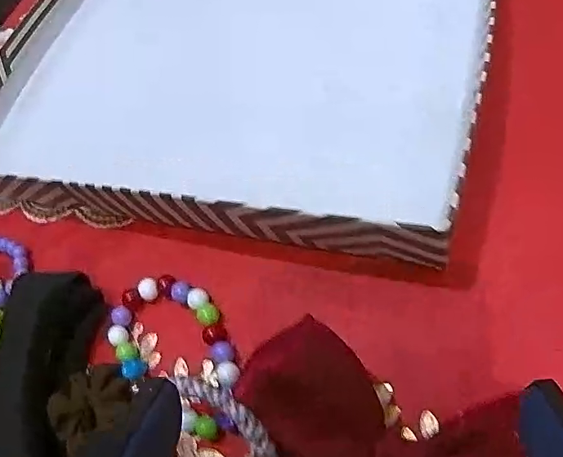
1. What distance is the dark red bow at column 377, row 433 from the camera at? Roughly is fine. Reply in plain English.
From the viewpoint of this photo, the dark red bow at column 377, row 433 is 15 cm away.
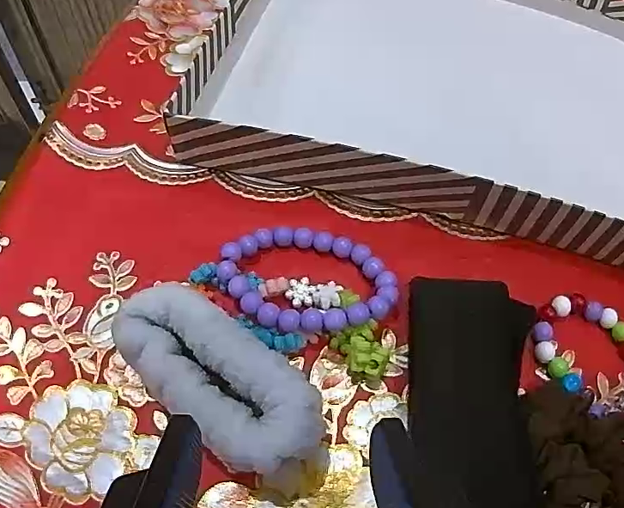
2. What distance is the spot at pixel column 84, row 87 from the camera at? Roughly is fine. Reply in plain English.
From the viewpoint of this photo, the spot at pixel column 84, row 87 is 28 cm away.
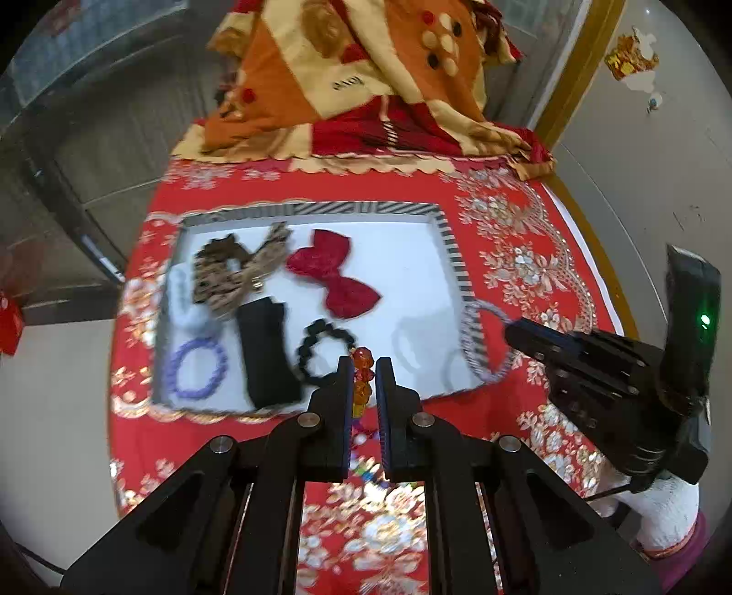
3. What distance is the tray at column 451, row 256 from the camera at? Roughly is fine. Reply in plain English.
From the viewpoint of this photo, the tray at column 451, row 256 is 32 cm away.
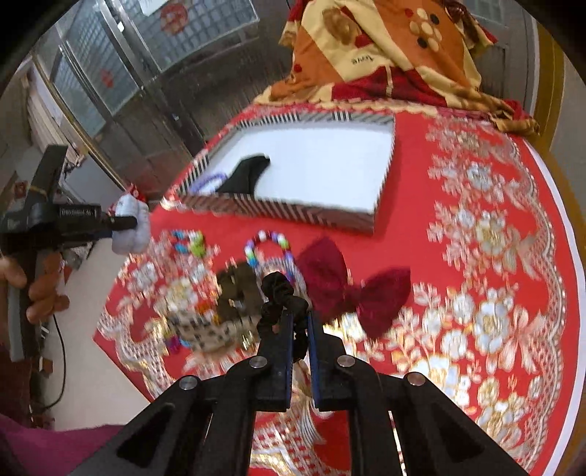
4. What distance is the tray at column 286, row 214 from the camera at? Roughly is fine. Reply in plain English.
From the viewpoint of this photo, the tray at column 286, row 214 is 27 cm away.
